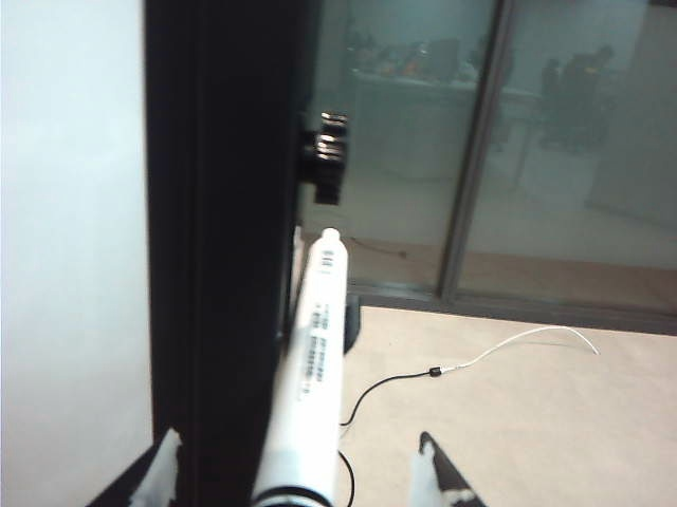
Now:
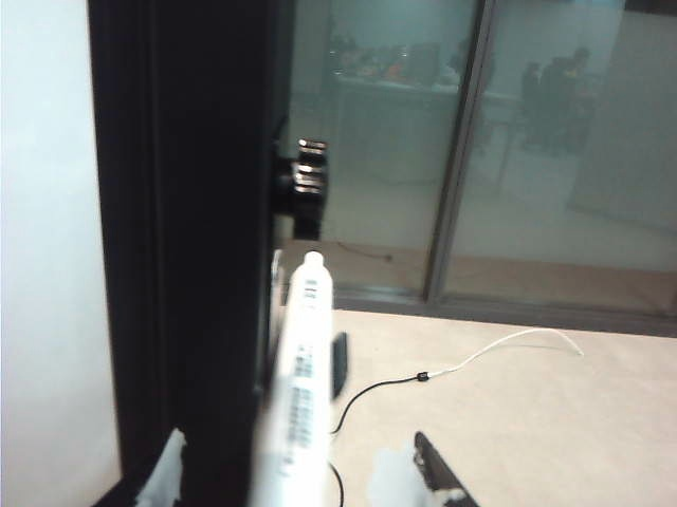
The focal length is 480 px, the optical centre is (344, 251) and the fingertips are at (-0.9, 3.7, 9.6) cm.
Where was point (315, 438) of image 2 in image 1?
[328, 376]
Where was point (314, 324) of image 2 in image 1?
[330, 287]
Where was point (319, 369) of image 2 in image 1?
[334, 322]
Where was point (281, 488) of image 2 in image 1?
[299, 411]
